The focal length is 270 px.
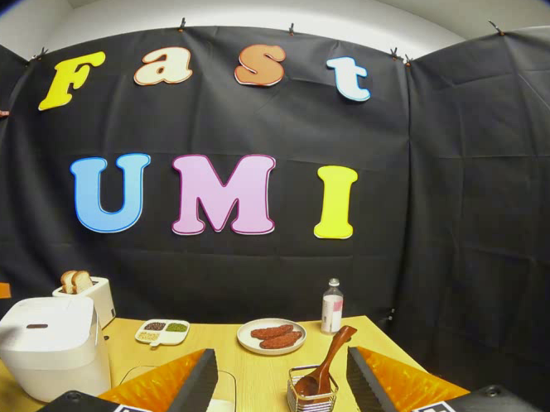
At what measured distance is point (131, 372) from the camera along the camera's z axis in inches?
17.04

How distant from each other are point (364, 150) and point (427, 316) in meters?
0.816

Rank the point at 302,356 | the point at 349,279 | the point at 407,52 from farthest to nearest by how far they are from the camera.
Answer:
the point at 407,52 → the point at 349,279 → the point at 302,356

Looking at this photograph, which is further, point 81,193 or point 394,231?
point 394,231

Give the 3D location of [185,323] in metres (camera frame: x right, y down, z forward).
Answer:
(-0.289, 0.414, 0.726)

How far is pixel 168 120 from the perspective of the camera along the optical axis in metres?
0.855

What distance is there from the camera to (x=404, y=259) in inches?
40.81

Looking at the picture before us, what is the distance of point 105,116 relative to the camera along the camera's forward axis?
794 millimetres

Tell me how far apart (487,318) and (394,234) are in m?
0.559

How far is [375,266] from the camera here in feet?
3.301

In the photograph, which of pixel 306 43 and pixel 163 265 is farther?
pixel 306 43

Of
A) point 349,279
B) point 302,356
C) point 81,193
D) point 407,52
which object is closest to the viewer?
point 302,356

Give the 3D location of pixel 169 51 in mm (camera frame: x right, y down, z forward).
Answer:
(-429, -734, 847)

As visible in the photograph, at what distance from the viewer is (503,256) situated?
63.3 centimetres

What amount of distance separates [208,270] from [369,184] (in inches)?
28.21

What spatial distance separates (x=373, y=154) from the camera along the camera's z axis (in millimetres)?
1024

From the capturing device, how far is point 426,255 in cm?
93.6

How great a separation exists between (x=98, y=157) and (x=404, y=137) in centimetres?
125.5

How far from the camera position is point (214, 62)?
89.3 cm

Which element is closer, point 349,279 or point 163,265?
point 163,265

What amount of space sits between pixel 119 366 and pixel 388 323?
1.093 metres

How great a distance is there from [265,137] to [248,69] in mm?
351

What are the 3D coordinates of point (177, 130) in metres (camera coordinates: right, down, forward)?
(-0.342, -0.311, 0.862)
